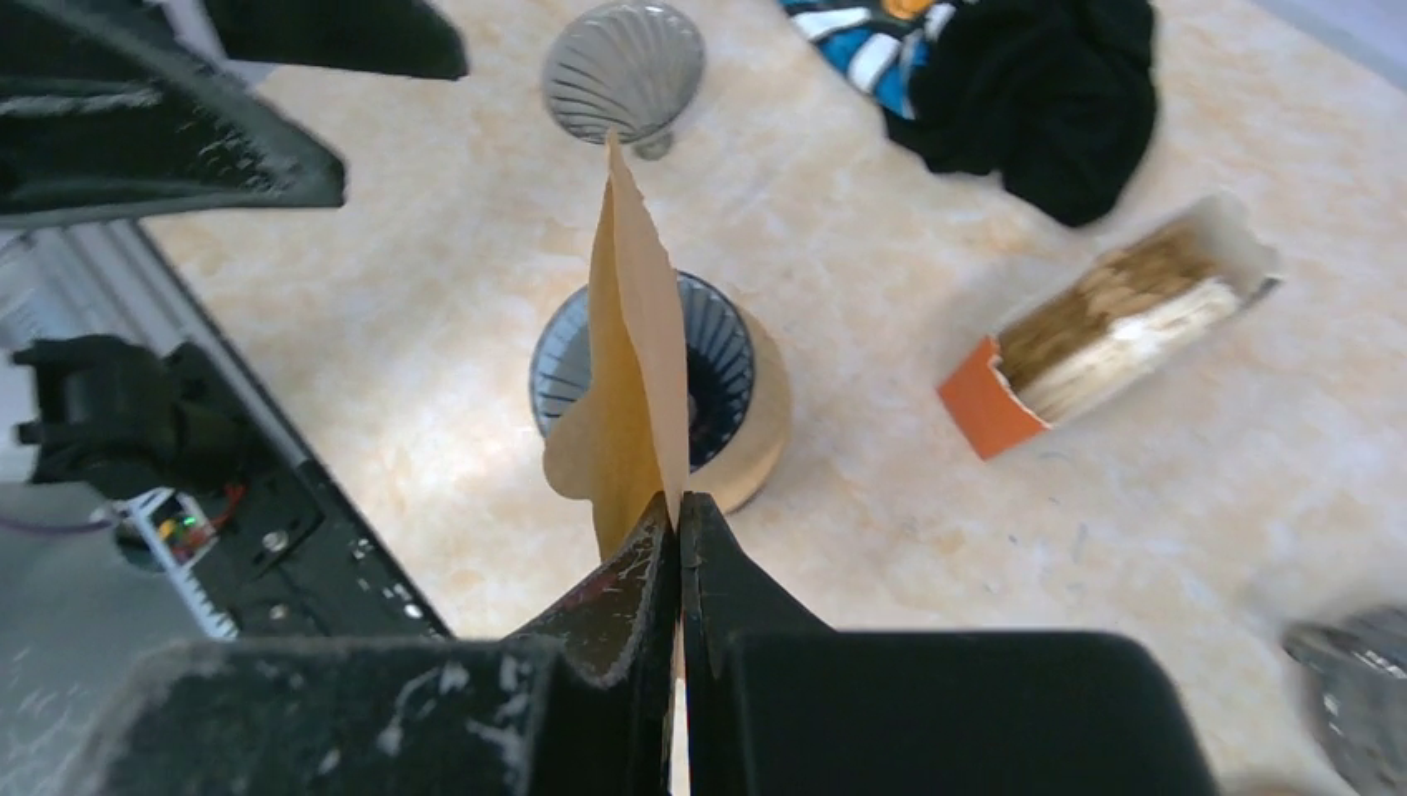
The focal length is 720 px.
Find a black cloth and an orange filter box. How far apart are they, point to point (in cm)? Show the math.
Black cloth: at (1032, 95), depth ≈ 45.4 cm
Orange filter box: at (999, 418), depth ≈ 37.8 cm
Gap in the image plane ≈ 21.1 cm
Depth gap = 45.4 - 37.8 = 7.6 cm
Distance = sqrt(gap in the image plane^2 + depth gap^2) = sqrt(21.1^2 + 7.6^2) = 22.4 cm
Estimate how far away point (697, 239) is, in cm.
52.5
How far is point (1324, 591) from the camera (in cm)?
40.8
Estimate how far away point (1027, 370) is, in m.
0.39
